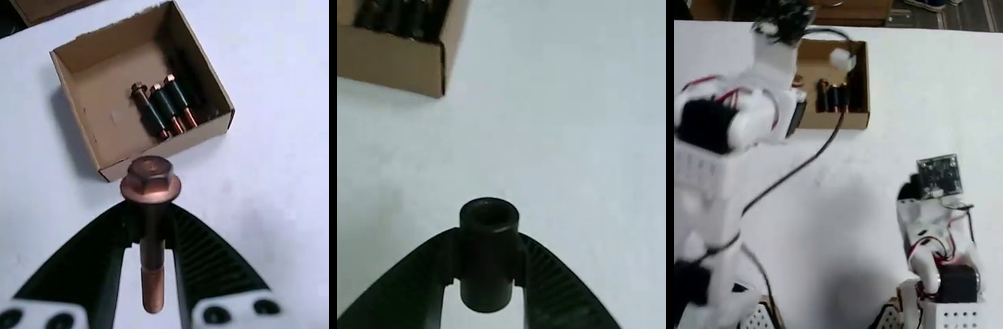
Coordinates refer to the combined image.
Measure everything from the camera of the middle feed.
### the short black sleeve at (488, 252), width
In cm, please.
2.3 cm

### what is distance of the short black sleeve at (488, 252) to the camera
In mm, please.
119 mm

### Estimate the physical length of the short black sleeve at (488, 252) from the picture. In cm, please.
4.3 cm

